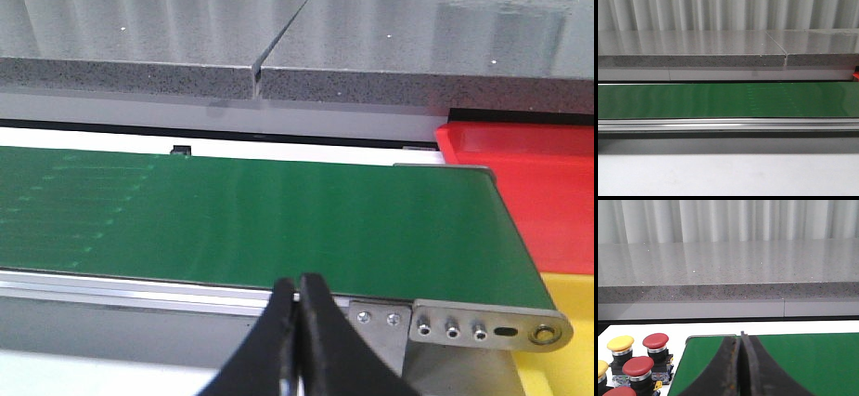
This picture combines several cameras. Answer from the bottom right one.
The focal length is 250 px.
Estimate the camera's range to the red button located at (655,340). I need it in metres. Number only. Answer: 0.395
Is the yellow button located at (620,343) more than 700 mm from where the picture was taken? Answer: No
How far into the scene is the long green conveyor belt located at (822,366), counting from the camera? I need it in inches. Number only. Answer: 12.7
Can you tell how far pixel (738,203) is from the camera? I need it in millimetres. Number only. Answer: 1037
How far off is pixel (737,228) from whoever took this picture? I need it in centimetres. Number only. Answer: 107.5
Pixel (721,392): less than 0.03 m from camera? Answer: No
